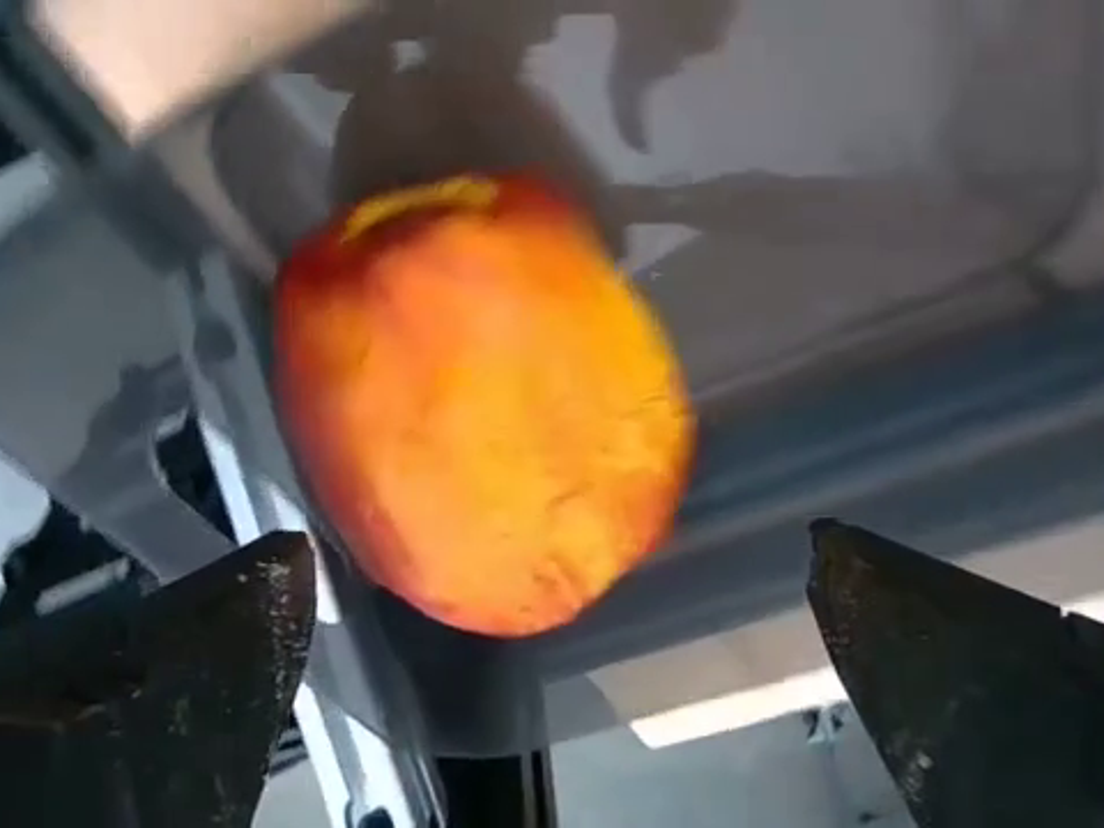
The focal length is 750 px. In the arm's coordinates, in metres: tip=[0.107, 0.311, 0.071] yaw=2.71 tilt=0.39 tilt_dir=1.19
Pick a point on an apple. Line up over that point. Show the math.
Apple: at (481, 410)
Spot straight below the gripper: (564, 446)
Offset right in the image ≈ -0.014 m
Offset up in the image ≈ 0.006 m
Image right, in the arm's axes = (cos(yaw), sin(yaw)) = (cos(2.71), sin(2.71)) = (-0.908, 0.418)
Image up, in the arm's axes = (-sin(yaw), cos(yaw)) = (-0.418, -0.908)
Move = offset right × image right + offset up × image up = -0.014 × (-0.908, 0.418) + 0.006 × (-0.418, -0.908) = (0.010, -0.011) m
Goal = tip + move = (0.107, 0.311) + (0.010, -0.011) = (0.117, 0.300) m
Length of the move = √(0.010² + (-0.011)²) = 0.015 m
Lined up to begin with (within 0.02 m)? 0.015 < 0.02, so yes
